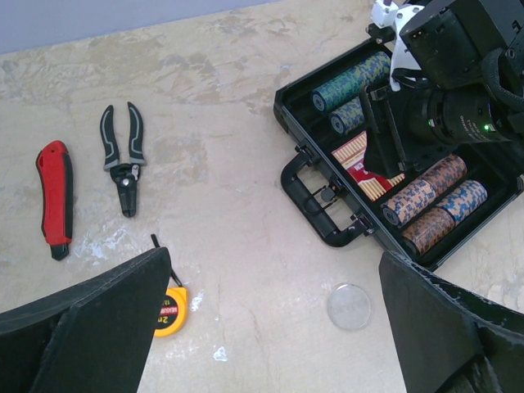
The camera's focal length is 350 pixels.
The side offset from the fingertips to the red-handled knife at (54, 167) works out to 30.8 cm left.
The yellow tape measure at (175, 303) is located 32.4 cm from the end effector's fingertips.
